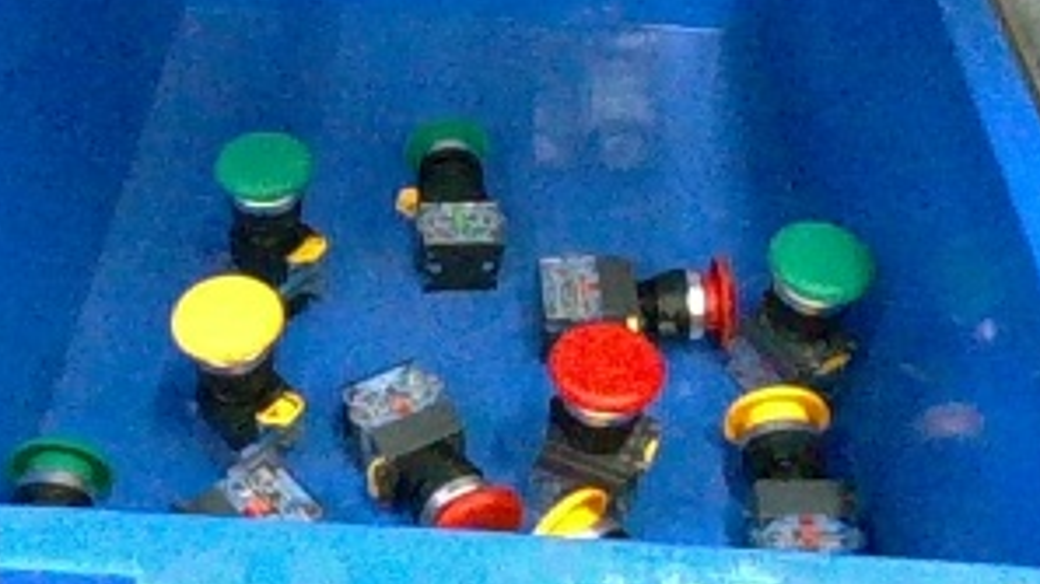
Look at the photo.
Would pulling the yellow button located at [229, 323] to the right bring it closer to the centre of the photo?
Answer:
yes
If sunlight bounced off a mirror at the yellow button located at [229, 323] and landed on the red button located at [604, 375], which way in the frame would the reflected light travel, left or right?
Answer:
right
